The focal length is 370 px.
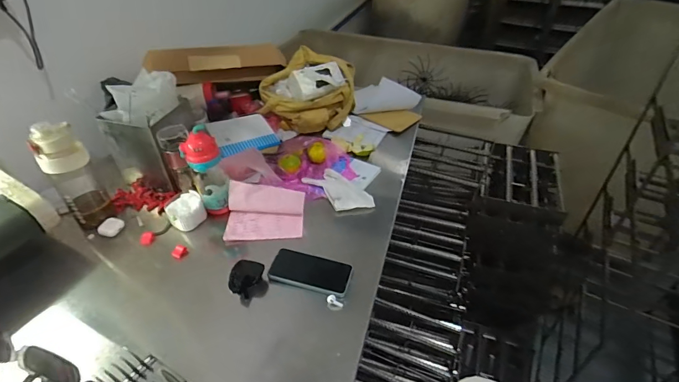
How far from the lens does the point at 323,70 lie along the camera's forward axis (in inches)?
43.61

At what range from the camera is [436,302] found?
124.1 cm

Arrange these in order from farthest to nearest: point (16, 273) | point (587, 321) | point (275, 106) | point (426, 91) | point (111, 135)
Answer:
1. point (426, 91)
2. point (587, 321)
3. point (275, 106)
4. point (111, 135)
5. point (16, 273)

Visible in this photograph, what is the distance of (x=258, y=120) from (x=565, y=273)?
3.793 feet

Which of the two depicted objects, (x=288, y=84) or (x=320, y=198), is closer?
(x=320, y=198)

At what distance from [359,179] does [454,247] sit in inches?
16.30

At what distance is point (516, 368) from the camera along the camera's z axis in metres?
1.377

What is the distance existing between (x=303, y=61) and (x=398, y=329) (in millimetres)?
909

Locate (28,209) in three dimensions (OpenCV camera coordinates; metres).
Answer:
(-0.621, 0.037, 0.748)

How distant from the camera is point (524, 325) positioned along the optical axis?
4.632ft

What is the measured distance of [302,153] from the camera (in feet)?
3.420

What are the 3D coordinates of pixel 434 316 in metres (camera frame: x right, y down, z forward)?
(0.314, 0.415, 1.238)

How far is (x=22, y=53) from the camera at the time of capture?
88.2 cm

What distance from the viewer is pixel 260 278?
2.428 feet

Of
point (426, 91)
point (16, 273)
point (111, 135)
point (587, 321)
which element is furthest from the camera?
point (426, 91)

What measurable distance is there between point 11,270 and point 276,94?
72.5cm

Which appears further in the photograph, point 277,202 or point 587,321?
point 587,321

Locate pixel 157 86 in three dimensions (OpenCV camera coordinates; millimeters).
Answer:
(-429, -246, 884)

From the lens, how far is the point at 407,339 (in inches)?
47.53

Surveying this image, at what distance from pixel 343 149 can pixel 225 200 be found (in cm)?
35.7

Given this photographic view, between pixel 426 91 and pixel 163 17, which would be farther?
pixel 426 91

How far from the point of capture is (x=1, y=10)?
78.9 centimetres

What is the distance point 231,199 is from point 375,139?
478mm
